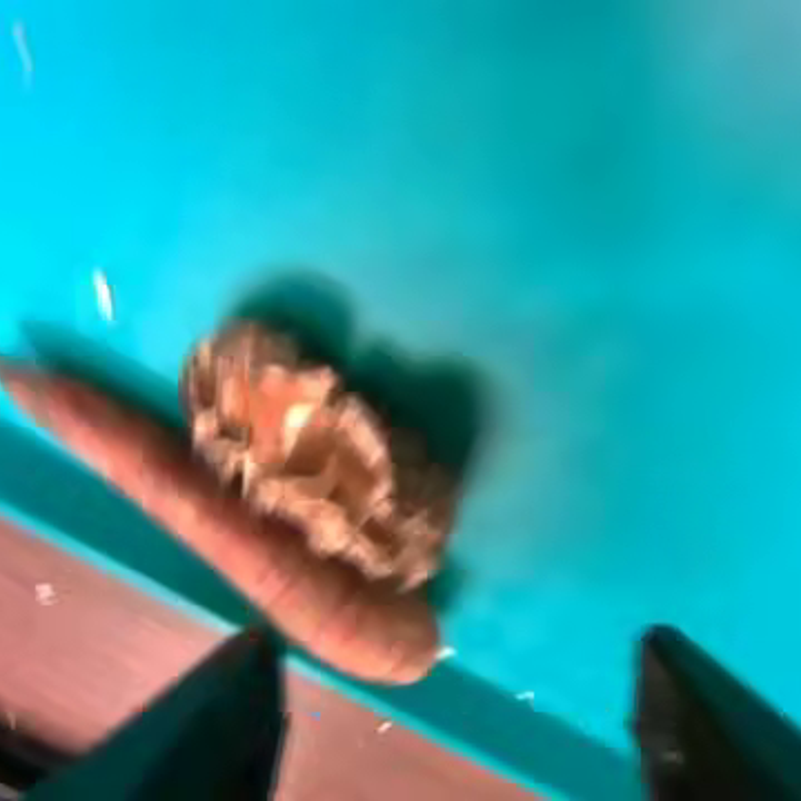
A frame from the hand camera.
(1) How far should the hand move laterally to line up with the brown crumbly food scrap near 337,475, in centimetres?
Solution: Around 2.4 cm left.
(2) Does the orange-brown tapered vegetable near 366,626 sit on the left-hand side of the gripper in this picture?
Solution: yes
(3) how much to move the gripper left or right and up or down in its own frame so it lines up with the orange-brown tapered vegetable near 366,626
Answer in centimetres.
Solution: Move the gripper 2.1 cm left and 4.4 cm down.
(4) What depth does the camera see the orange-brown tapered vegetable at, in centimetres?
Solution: It's roughly 16.4 cm from the lens.
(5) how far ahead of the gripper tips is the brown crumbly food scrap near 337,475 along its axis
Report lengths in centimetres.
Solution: Around 5.5 cm to go.
